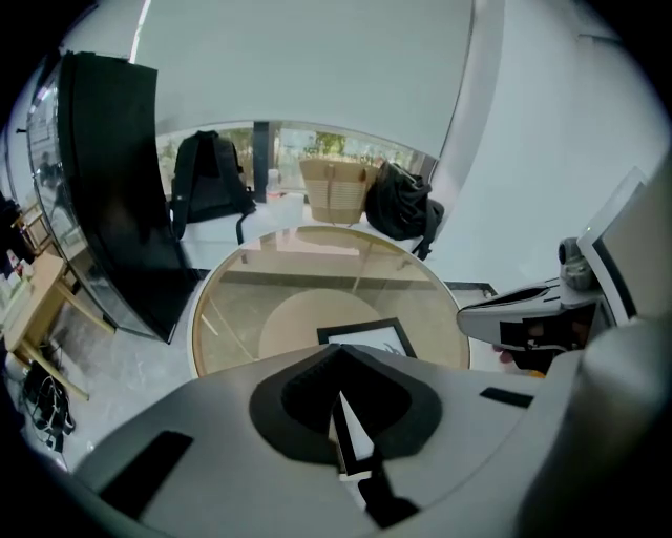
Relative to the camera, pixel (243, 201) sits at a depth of 22.6 in.
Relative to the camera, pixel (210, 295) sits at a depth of 10.3 in.
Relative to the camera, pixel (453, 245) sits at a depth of 30.9 in.
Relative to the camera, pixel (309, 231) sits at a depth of 19.7 in.
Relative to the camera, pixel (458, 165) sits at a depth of 22.3 in.
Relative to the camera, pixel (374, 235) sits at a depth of 21.0 in.
